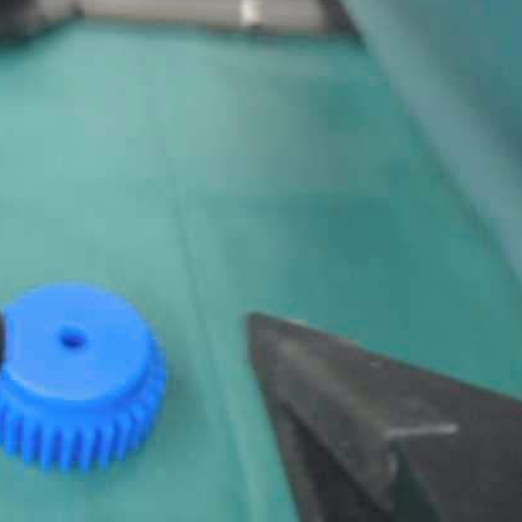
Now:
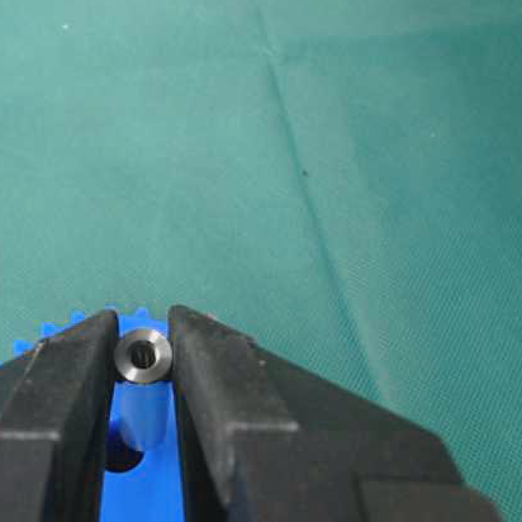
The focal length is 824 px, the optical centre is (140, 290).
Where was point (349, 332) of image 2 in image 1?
[231, 354]
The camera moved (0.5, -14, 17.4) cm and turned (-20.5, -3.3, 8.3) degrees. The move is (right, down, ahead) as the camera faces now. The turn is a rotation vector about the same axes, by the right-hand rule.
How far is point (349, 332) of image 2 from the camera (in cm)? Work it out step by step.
Same point in image 1: (231, 354)
Lens distortion: small
Corrected for the turn = (231, 354) rotated by (20.5, 3.3, -8.3) degrees = (271, 35)
Parallax in y = 35 - 332 = -297 px
Pixels from centre = 35 - 290 = -255 px
Depth = (focal length · move down - pixels from centre · move ahead) / parallax = (824 · (-14) - (-255) · 17.4) / (-297) = (-11536 - (-4437)) / (-297) = -7099 / (-297) = 23.9 cm
